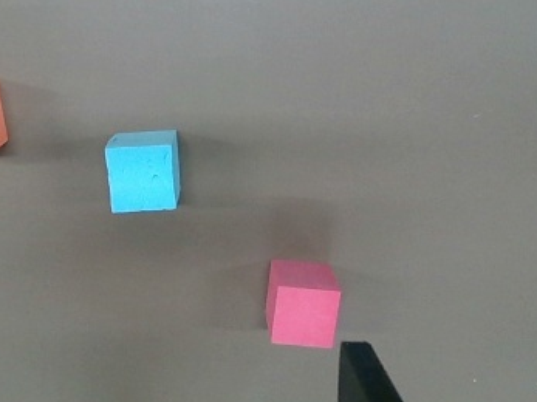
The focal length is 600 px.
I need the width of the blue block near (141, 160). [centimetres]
6 centimetres
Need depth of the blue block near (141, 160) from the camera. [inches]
20 inches
